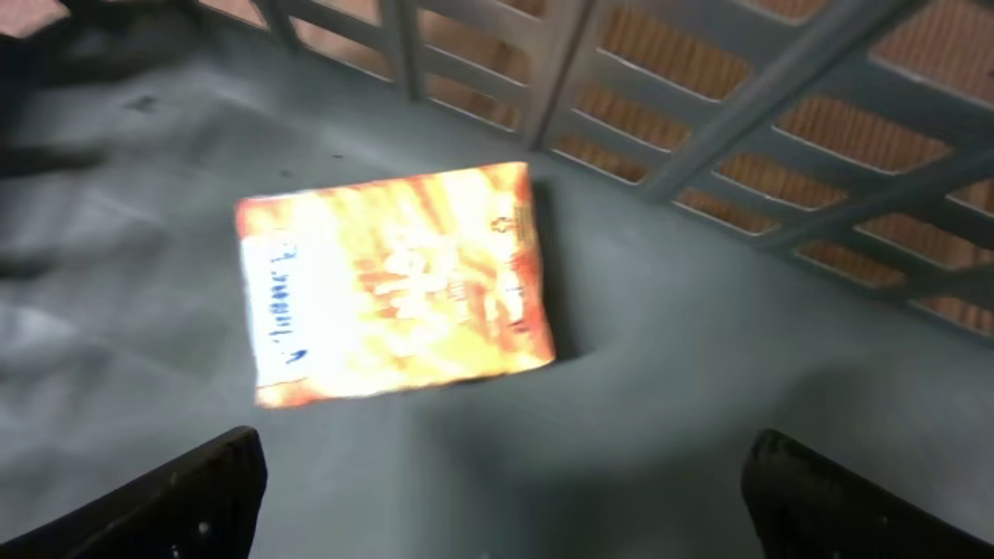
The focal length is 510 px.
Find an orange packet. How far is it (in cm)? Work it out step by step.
Pixel: (392, 264)
Edges: (249, 305), (539, 265)
Apparent size = sqrt((539 - 249)^2 + (305 - 265)^2) = 293 px
Physical size: about 7.0 cm
Distance = focal length * physical size / apparent size = 510 * 7.0 / 293 = 12.2 cm
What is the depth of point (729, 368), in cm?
15.4
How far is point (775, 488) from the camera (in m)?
0.085
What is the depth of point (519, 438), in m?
0.148
